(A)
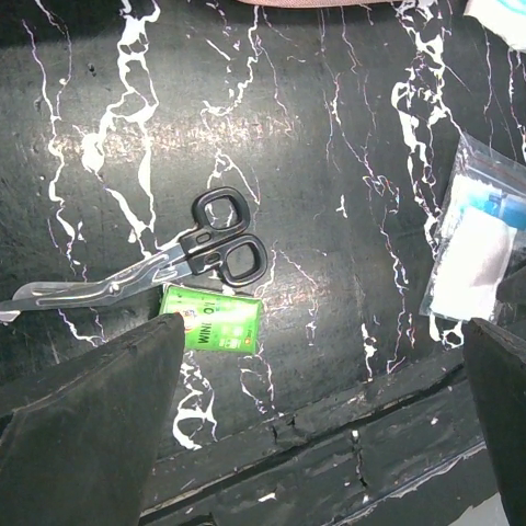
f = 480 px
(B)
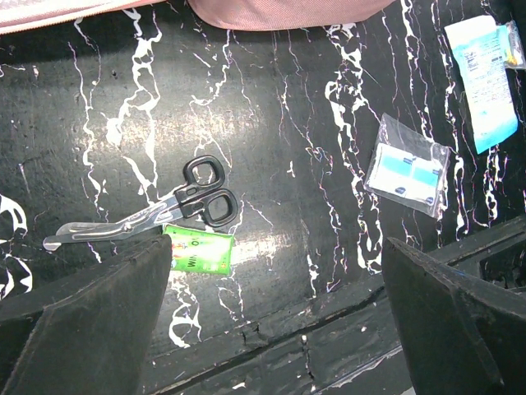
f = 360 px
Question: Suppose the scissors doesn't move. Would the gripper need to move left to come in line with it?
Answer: Yep.

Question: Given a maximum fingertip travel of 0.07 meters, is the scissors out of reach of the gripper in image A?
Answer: Yep.

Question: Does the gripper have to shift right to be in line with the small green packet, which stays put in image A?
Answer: Nope.

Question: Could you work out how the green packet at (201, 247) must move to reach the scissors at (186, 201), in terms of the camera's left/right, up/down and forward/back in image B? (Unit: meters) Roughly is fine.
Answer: Left: 0.02 meters; up: 0.04 meters; forward: 0.01 meters.

